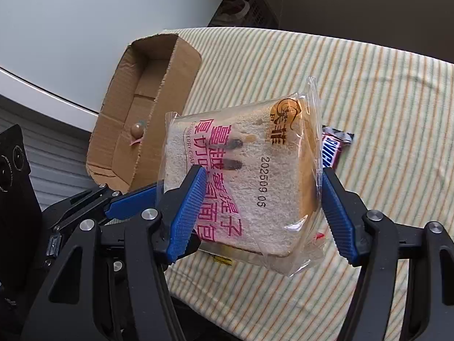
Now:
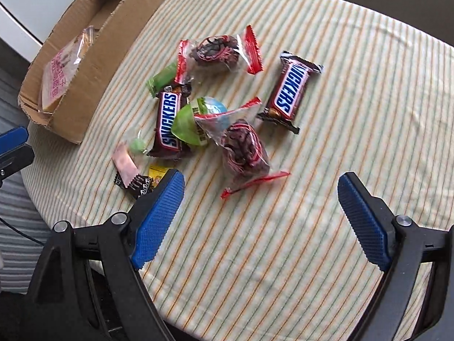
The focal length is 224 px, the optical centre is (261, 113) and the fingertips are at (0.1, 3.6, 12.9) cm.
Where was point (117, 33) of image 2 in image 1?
[166, 113]
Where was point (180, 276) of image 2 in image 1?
[243, 304]
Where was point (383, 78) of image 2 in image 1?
[412, 136]
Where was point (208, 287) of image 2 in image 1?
[264, 311]
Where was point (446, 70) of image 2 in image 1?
out of view
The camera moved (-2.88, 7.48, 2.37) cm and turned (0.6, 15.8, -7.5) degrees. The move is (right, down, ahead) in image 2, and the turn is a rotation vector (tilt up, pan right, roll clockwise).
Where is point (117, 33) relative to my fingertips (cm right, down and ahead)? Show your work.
Match in image 1: (166, 113)
Lens distortion: too large to triangulate
Depth by eye ≈ 21.3 cm
Right of the camera ≈ -17.1 cm
Down from the camera ≈ -9.5 cm
Offset = (right, down, depth) - fingertips = (-17.1, -9.5, 21.3) - (0.1, 3.6, 12.9) = (-17.2, -13.1, 8.4) cm
Would the fingertips close on that exact spot? no
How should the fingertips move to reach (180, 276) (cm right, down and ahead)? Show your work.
Match in image 1: (243, 304)
Lens distortion: too large to triangulate
Depth by eye ≈ 14.5 cm
Right of the camera ≈ -7.0 cm
Down from the camera ≈ 14.1 cm
Offset = (right, down, depth) - fingertips = (-7.0, 14.1, 14.5) - (0.1, 3.6, 12.9) = (-7.1, 10.5, 1.6) cm
Would the fingertips close on that exact spot? no
